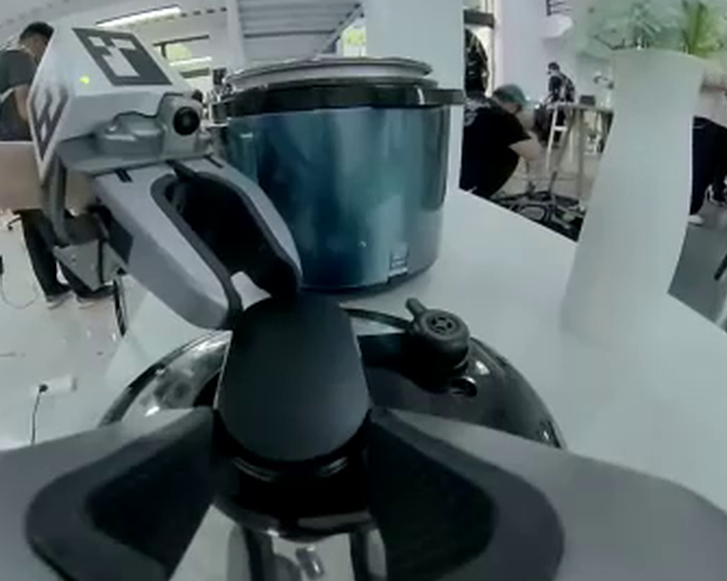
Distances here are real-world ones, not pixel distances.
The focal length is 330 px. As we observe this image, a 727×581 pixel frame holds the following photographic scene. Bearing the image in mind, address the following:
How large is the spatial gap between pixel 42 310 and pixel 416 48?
2.42m

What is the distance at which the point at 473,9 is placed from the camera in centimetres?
504.4

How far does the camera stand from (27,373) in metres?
1.08

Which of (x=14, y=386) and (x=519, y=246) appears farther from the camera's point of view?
(x=14, y=386)

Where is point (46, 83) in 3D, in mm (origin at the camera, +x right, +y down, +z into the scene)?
(-165, -110, 103)

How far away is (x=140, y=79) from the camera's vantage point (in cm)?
13.1

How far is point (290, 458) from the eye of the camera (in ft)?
0.29

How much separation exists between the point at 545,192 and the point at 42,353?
312.6 centimetres

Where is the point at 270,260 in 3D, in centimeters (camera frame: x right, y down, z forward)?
(-5.0, -1.6, 17.4)

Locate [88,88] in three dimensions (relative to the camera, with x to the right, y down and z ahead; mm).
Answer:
(-126, -95, 102)

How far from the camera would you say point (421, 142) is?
0.26 meters

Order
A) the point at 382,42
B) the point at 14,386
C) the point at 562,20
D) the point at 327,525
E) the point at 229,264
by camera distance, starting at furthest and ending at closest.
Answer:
the point at 562,20 > the point at 14,386 > the point at 382,42 > the point at 229,264 > the point at 327,525

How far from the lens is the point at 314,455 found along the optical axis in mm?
91

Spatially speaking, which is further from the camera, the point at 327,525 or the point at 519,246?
the point at 519,246

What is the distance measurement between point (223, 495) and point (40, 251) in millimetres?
2242

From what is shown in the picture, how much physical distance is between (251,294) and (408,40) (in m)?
0.91

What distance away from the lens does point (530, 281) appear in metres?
0.38

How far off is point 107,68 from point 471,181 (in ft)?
5.93

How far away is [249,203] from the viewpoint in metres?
0.18

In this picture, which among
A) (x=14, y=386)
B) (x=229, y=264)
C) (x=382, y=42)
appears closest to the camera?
(x=229, y=264)

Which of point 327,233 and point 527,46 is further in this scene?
point 527,46

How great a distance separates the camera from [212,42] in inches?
160.13

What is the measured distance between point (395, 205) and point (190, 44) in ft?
19.86
